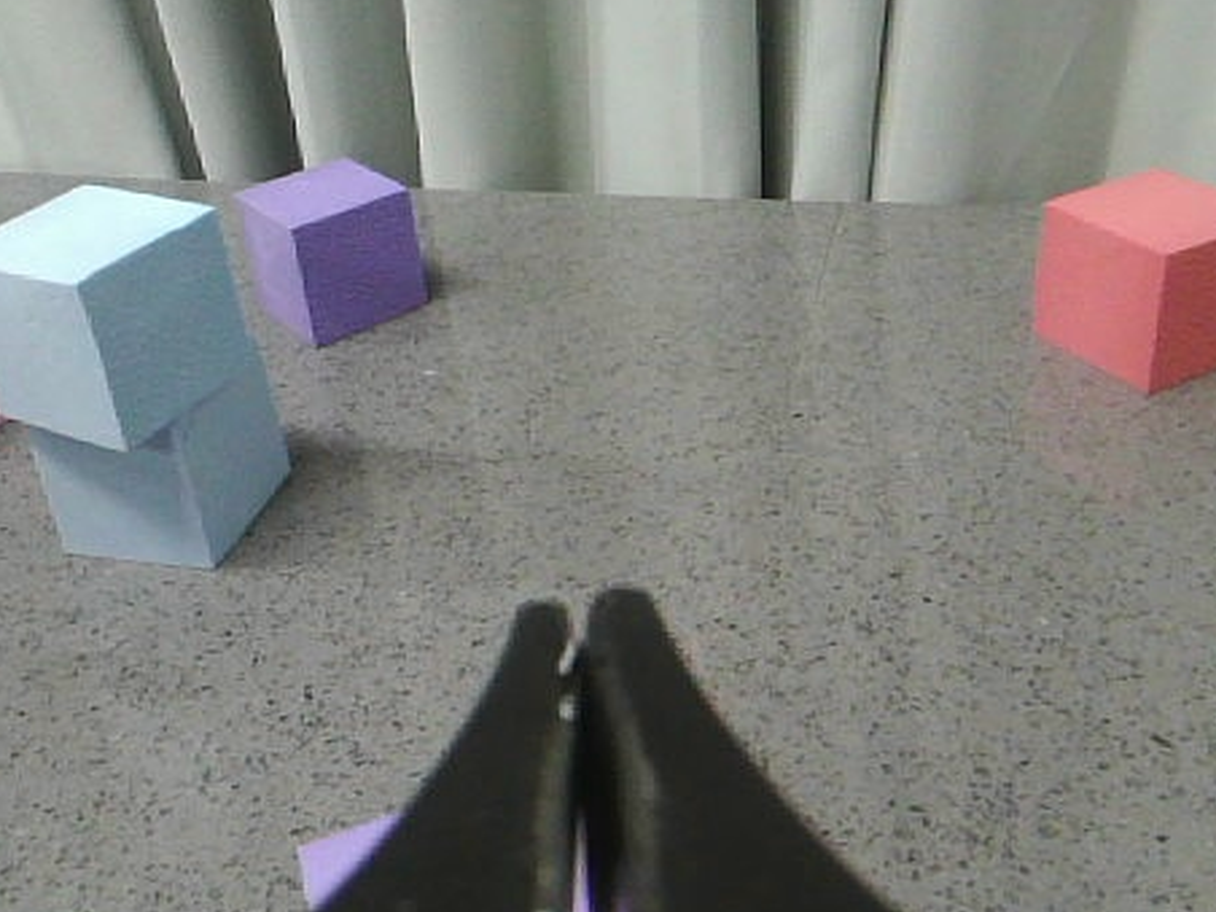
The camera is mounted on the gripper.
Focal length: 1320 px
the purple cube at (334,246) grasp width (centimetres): 7.6
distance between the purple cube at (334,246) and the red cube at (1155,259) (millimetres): 334
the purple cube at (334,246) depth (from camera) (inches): 23.1
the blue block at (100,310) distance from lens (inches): 15.8
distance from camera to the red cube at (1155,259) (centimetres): 48.5
